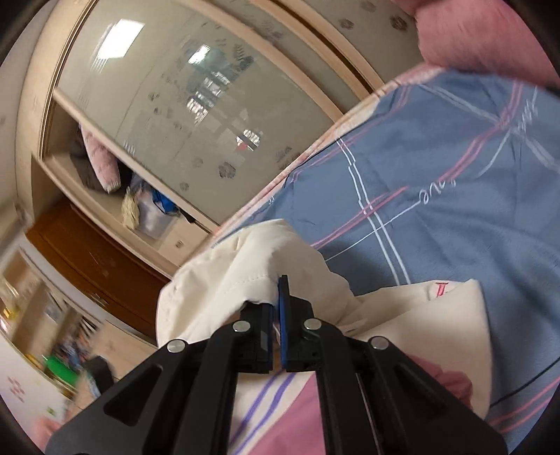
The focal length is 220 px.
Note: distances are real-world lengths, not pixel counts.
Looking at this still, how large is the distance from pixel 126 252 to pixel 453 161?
2.517 metres

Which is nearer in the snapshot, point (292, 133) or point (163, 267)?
point (292, 133)

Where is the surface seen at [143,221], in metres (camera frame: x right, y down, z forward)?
(-0.847, -0.042, 1.186)

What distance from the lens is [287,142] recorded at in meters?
0.818

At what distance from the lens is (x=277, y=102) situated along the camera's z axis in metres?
0.718

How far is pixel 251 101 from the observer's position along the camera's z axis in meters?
0.719

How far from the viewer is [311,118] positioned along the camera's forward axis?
0.748 m

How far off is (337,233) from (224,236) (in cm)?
61.8

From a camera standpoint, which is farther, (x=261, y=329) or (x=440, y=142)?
(x=440, y=142)

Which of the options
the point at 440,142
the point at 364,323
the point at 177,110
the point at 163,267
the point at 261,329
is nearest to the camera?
the point at 261,329

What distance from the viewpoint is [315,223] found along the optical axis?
43.3 centimetres

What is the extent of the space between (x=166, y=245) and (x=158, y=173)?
0.553 m

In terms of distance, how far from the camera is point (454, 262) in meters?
0.175

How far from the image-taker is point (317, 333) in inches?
2.86

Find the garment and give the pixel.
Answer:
(224, 280)

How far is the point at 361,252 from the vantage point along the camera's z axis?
0.300 meters

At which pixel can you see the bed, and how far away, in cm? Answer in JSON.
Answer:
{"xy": [438, 175], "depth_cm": 25.5}

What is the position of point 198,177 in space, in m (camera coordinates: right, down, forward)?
(-0.355, -0.232, 0.920)

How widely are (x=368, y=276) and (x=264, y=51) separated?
31.00 inches
